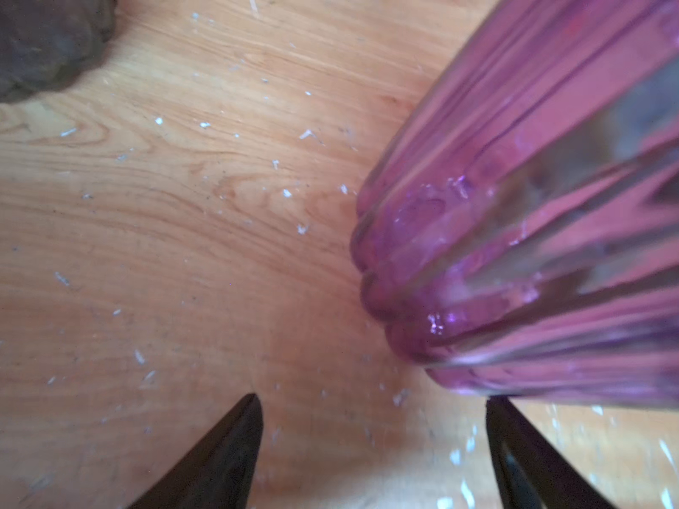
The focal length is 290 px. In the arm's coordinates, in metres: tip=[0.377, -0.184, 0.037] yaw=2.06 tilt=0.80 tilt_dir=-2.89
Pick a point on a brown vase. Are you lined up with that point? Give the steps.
Brown vase: at (55, 30)
Spot straight below the gripper: (354, 395)
Error right in the image: about -0.125 m
Error up in the image: about 0.130 m
Image right, in the arm's axes = (cos(yaw), sin(yaw)) = (cos(2.06), sin(2.06)) = (-0.470, 0.883)
Image up, in the arm's axes = (-sin(yaw), cos(yaw)) = (-0.883, -0.470)
Move = error right * image right + error up * image up = -0.125 * (-0.470, 0.883) + 0.130 * (-0.883, -0.470) = (-0.056, -0.171) m
Target = tip + move = (0.377, -0.184) + (-0.056, -0.171) = (0.321, -0.355) m
Distance to move = sqrt((-0.056)^2 + (-0.171)^2) = 0.180 m
Lined up (within 0.02 m)? 0.180 >= 0.02, so no
